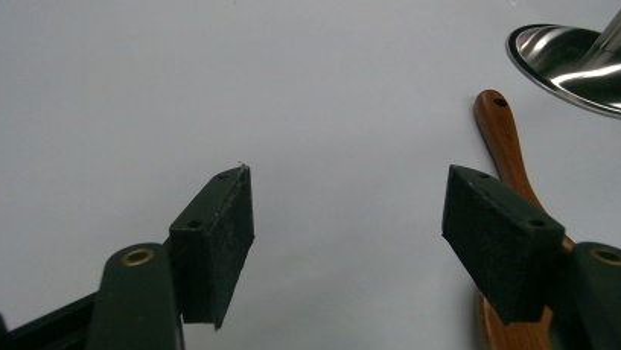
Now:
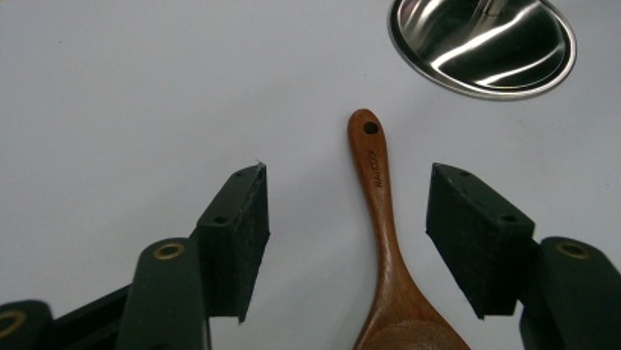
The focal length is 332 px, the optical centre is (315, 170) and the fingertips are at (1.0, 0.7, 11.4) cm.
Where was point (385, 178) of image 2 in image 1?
[515, 139]
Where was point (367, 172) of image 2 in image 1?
[499, 131]
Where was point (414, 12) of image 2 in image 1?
[533, 40]
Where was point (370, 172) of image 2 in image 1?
[502, 131]
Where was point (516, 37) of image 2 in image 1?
out of view
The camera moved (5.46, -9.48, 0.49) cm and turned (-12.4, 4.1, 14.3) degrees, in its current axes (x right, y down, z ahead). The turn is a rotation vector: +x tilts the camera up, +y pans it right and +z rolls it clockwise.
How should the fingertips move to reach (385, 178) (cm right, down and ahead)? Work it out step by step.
In image 1: (515, 139)
Lens distortion: small
With the camera's turn undone = (515, 139) rotated by (12.4, -4.1, -14.3) degrees = (472, 20)
Shift in y = 20 - 178 = -158 px
Pixels from centre = 20 - 170 = -150 px
Depth = (focal length × move down - pixels from centre × move ahead) / shift = (332 × (-9.48) - (-150) × 0.49) / (-158) = (-3147.36 - (-73.5)) / (-158) = -3073.86 / (-158) = 19.5 cm
Right of the camera = (x - centre x) × depth / focal length = (385 - 315) × 19.5 / 332 = 4.1 cm
Down from the camera = (y - centre y) × depth / focal length = (178 - 170) × 19.5 / 332 = 0.5 cm
Offset = (right, down, depth) - fingertips = (4.1, 0.5, 19.5) - (1.0, 0.7, 11.4) = (3.1, -0.2, 8.1) cm
Between the fingers? no
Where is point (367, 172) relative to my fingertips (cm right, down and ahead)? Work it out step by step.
In image 1: (499, 131)
Lens distortion: small
With the camera's turn undone = (499, 131) rotated by (12.4, -4.1, -14.3) degrees = (455, 15)
Shift in y = 15 - 172 = -157 px
Pixels from centre = 15 - 170 = -155 px
Depth = (focal length × move down - pixels from centre × move ahead) / shift = (332 × (-9.48) - (-155) × 0.49) / (-157) = (-3147.36 - (-75.95)) / (-157) = -3071.41 / (-157) = 19.6 cm
Right of the camera = (x - centre x) × depth / focal length = (367 - 315) × 19.6 / 332 = 3.1 cm
Down from the camera = (y - centre y) × depth / focal length = (172 - 170) × 19.6 / 332 = 0.1 cm
Offset = (right, down, depth) - fingertips = (3.1, 0.1, 19.6) - (1.0, 0.7, 11.4) = (2.1, -0.6, 8.2) cm
Between the fingers? no
